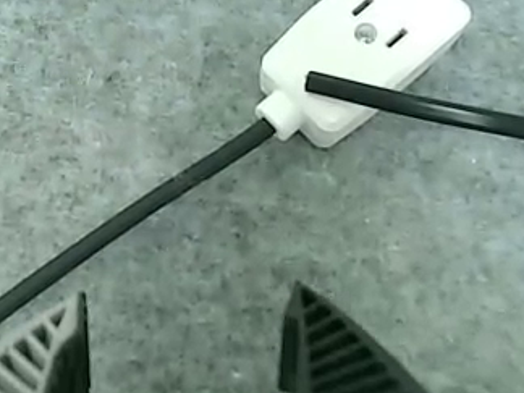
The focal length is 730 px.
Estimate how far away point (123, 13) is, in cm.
20.7
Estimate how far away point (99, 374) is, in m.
0.172
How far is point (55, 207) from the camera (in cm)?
18.6
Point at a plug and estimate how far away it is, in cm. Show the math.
Pixel: (388, 21)
Edges: (316, 5), (387, 87)
Span in pixels = sqrt((387 - 316)^2 + (87 - 5)^2) = 108 px
Physical span ≈ 2.8 cm
Distance = focal length * physical span / span in pixels = 730 * 2.8 / 108 = 18.9 cm
